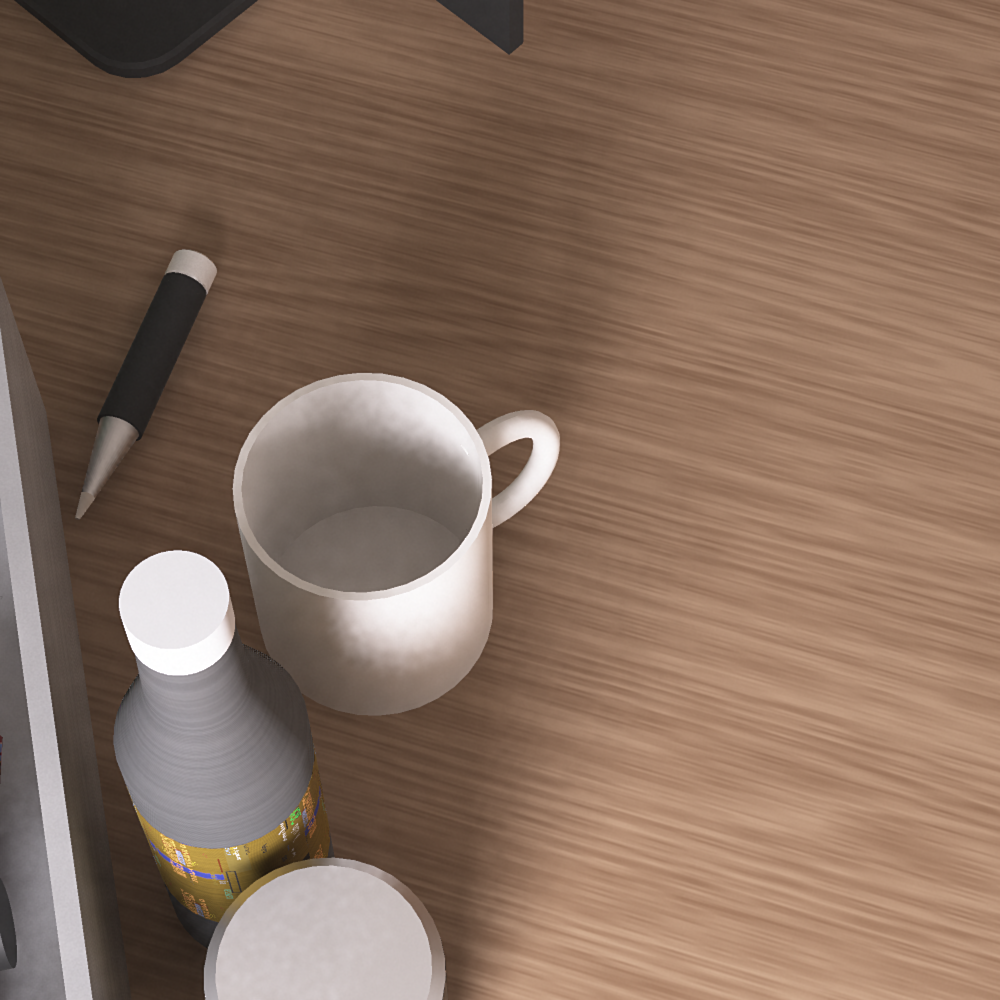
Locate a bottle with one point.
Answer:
[212, 743]

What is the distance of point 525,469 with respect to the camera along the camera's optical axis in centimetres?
88.7

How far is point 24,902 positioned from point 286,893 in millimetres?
152

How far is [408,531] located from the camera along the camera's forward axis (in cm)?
91.4

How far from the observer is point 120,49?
1.016 meters

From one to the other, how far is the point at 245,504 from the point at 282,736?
13.5 centimetres

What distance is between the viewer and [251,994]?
2.365 feet

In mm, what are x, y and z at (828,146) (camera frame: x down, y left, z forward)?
(-149, -139, 1004)

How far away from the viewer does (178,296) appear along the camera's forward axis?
0.947 metres

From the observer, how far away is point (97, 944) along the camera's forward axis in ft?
2.474

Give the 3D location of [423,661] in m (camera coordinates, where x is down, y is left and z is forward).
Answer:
(0.058, 0.027, 0.851)

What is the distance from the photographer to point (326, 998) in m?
0.720

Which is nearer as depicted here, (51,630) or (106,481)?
(51,630)

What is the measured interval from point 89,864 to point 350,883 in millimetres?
96

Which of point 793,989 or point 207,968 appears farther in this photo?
point 793,989

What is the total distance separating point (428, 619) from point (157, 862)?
124 mm

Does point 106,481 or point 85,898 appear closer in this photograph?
point 85,898

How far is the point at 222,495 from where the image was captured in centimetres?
92.6
